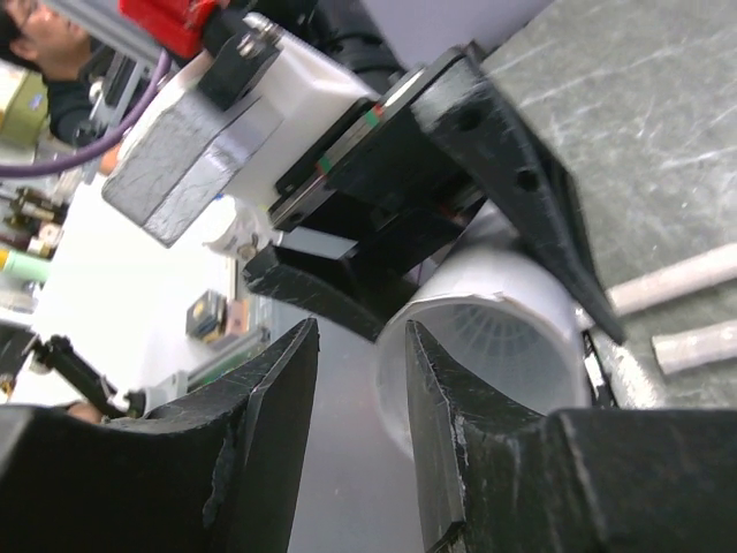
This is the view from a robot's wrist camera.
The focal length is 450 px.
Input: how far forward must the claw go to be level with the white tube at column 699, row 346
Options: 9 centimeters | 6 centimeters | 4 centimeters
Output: 9 centimeters
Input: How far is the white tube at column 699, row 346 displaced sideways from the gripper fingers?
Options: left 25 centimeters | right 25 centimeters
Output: right 25 centimeters
